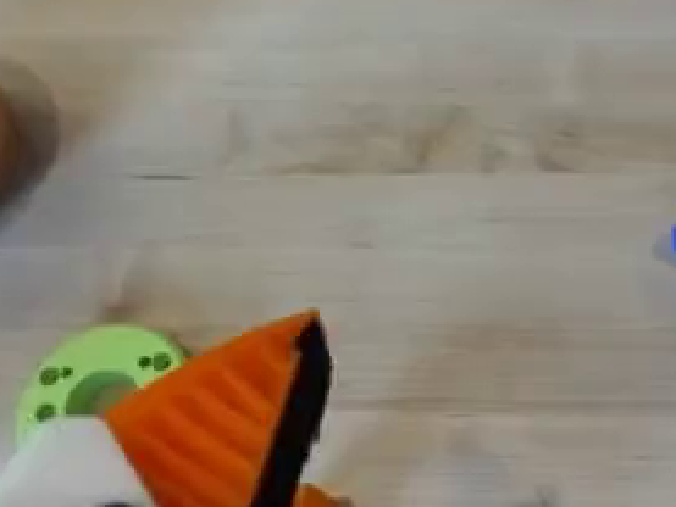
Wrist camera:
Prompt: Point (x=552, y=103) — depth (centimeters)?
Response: about 50.3 centimeters

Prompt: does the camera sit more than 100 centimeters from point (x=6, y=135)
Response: no

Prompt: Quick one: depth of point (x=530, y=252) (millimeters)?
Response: about 468 millimeters

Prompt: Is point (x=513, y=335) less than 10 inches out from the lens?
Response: no

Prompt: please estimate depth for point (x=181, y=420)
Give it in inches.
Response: about 5.9 inches

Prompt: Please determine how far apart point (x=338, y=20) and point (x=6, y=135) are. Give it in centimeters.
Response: about 20.1 centimeters

